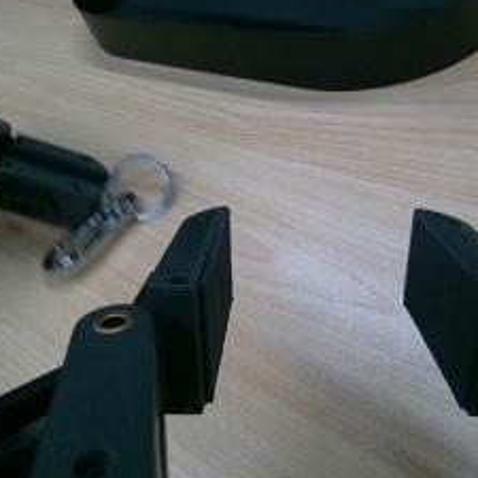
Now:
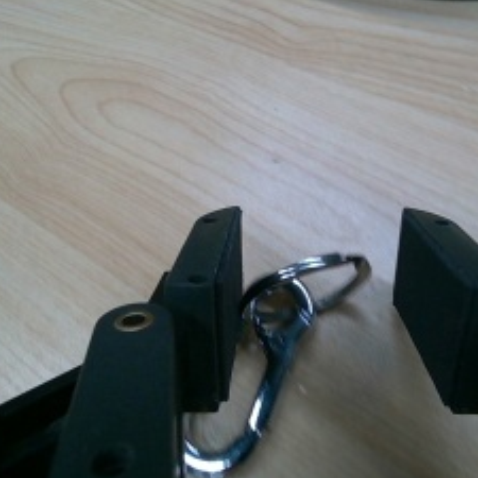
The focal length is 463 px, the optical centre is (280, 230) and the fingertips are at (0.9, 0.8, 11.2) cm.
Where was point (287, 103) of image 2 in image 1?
[230, 171]
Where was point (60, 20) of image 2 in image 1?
[79, 129]
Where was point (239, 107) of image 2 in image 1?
[196, 177]
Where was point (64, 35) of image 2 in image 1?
[82, 139]
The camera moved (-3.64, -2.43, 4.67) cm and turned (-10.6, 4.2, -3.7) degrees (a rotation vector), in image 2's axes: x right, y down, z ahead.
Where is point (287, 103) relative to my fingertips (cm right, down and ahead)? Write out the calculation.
In image 1: (230, 171)
Lens distortion: small
With the camera's turn undone = (230, 171) rotated by (10.6, -4.2, 3.7) degrees = (199, 75)
Disparity in x = 199 - 287 = -88 px
Pixels from centre = 199 - 280 = -81 px
Depth = (focal length * move right - pixels from centre * move ahead) / disparity = (463 * (-3.64) - (-81) * 4.67) / (-88) = (-1685.32 - (-378.27)) / (-88) = -1307.05 / (-88) = 14.9 cm
Right of the camera = (x - centre x) * depth / focal length = (287 - 280) * 14.9 / 463 = 0.2 cm
Down from the camera = (y - centre y) * depth / focal length = (103 - 230) * 14.9 / 463 = -4.1 cm
From the fingertips = (right, down, depth) - fingertips = (0.2, -4.1, 14.9) - (0.9, 0.8, 11.2) = (-0.7, -4.9, 3.7) cm
Would the fingertips close on that exact spot? no
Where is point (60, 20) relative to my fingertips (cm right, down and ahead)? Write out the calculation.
In image 1: (79, 129)
Lens distortion: small
With the camera's turn undone = (79, 129) rotated by (10.6, -4.2, 3.7) degrees = (33, 13)
Disparity in x = 33 - 60 = -27 px
Pixels from centre = 33 - 280 = -247 px
Depth = (focal length * move right - pixels from centre * move ahead) / disparity = (463 * (-3.64) - (-247) * 4.67) / (-27) = (-1685.32 - (-1153.49)) / (-27) = -531.83 / (-27) = 19.7 cm
Right of the camera ≈ -9.5 cm
Down from the camera ≈ -9.1 cm
From the fingertips = (right, down, depth) - fingertips = (-9.5, -9.1, 19.7) - (0.9, 0.8, 11.2) = (-10.4, -9.9, 8.5) cm
Would the fingertips close on that exact spot? no
